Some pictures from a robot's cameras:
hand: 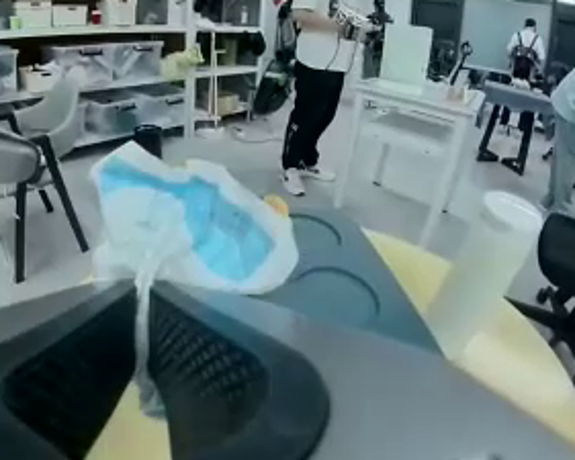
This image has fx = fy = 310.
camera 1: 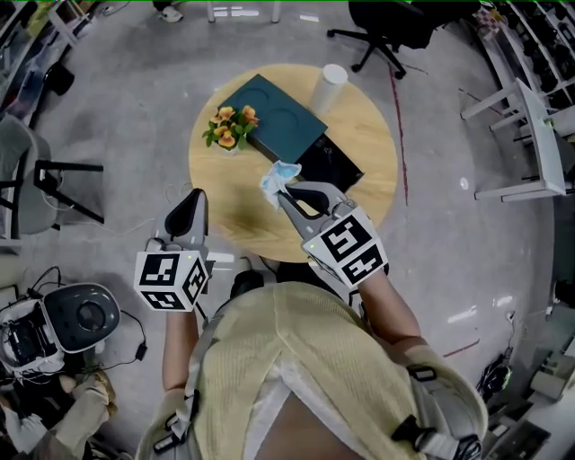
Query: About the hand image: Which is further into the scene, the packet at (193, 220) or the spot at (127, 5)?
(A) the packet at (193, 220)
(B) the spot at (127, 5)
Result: (B) the spot at (127, 5)
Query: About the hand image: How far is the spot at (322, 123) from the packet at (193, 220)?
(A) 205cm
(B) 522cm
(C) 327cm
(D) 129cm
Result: (A) 205cm
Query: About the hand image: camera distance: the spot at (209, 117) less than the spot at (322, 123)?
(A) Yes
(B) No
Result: (B) No
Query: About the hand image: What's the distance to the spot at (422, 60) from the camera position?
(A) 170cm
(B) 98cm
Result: (A) 170cm
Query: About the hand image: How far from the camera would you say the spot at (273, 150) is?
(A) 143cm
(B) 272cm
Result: (B) 272cm
